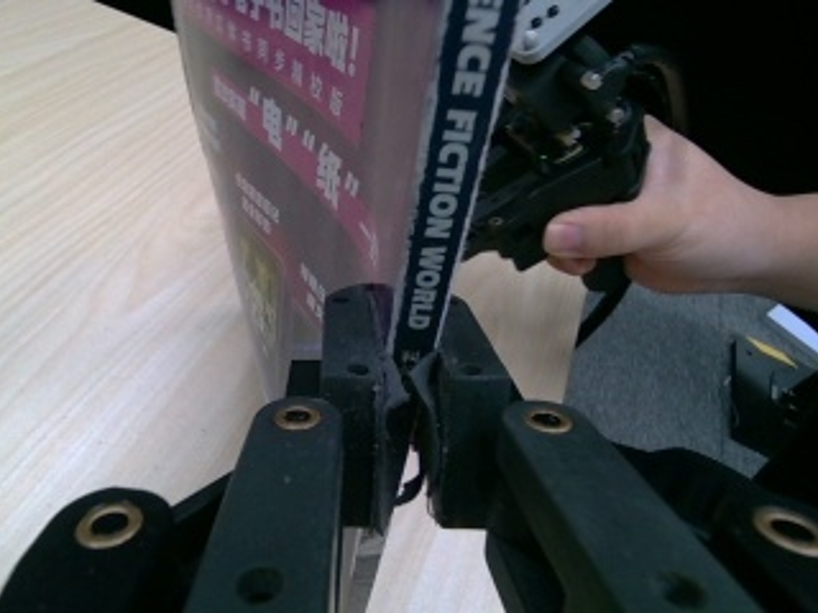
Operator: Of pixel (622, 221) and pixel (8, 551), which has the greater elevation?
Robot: pixel (622, 221)
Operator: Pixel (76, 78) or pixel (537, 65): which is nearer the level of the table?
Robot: pixel (76, 78)
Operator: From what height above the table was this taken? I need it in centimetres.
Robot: approx. 25.3 centimetres
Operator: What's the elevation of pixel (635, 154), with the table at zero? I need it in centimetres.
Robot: approx. 14.6 centimetres
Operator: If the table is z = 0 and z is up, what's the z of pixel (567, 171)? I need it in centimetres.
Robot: approx. 13.7 centimetres
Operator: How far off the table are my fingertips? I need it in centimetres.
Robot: approx. 16.6 centimetres
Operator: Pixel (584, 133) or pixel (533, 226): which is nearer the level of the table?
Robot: pixel (533, 226)
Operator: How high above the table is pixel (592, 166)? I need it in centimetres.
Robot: approx. 14.1 centimetres
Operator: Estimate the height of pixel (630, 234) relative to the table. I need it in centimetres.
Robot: approx. 12.3 centimetres
